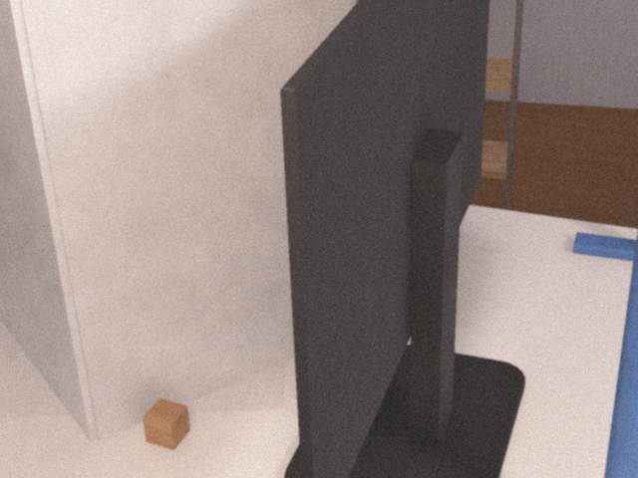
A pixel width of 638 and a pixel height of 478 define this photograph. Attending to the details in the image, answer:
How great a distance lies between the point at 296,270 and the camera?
0.599 meters

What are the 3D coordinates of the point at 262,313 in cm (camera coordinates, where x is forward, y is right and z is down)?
(102.0, -5.2, 6.8)

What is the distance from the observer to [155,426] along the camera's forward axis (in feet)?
3.139

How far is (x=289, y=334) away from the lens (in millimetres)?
1051

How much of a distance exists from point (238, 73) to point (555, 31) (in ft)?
9.187

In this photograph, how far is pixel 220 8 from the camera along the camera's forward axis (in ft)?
2.818

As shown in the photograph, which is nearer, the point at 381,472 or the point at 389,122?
the point at 389,122

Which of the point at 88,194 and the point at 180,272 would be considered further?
the point at 180,272

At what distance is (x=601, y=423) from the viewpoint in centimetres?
97.4

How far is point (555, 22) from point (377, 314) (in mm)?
2916

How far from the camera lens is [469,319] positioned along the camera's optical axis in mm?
1114

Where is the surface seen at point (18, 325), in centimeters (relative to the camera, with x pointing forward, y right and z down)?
(107.4, -28.9, 8.3)

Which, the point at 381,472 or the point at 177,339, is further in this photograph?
the point at 177,339

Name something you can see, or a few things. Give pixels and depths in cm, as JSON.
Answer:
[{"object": "block", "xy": [166, 423], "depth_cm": 95.0}]

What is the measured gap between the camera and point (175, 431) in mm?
958

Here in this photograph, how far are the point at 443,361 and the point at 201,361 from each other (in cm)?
23.0

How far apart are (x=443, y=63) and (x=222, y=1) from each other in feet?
0.579

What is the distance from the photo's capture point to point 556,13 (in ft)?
11.455
